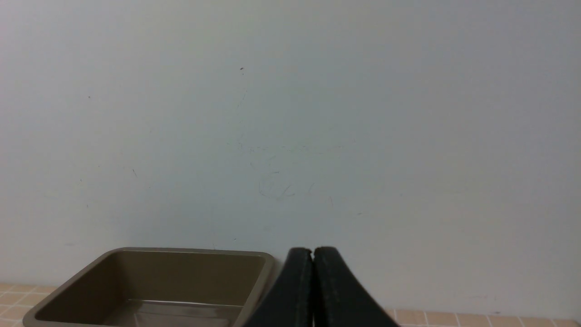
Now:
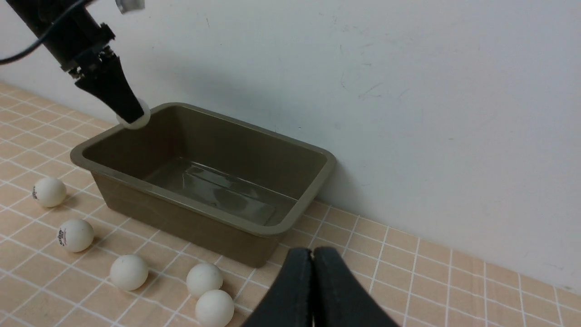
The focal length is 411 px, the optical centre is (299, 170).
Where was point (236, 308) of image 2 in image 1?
out of view
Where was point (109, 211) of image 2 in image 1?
out of view
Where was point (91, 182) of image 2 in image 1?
out of view
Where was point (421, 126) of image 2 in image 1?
[333, 210]
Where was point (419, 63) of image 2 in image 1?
[314, 162]
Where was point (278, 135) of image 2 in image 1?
[217, 251]
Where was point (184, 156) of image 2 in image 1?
[133, 297]
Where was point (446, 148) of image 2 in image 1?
[359, 222]
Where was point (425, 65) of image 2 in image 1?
[320, 162]
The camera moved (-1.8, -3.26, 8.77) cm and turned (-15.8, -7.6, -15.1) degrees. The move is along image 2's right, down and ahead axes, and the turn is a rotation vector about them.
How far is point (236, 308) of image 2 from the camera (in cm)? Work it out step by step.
Match in image 1: out of view, so can't triangulate
Depth by eye ≈ 46.9 cm
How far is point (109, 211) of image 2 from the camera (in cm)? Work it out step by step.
Match in image 1: out of view, so can't triangulate
Depth by eye ≈ 57.2 cm
